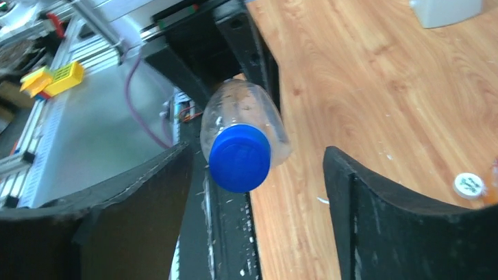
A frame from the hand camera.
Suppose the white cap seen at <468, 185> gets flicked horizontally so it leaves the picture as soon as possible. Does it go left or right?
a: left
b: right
b
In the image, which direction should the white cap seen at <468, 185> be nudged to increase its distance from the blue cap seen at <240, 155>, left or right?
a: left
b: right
b
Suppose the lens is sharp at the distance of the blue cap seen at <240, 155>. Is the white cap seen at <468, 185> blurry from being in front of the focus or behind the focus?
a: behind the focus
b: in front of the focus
a
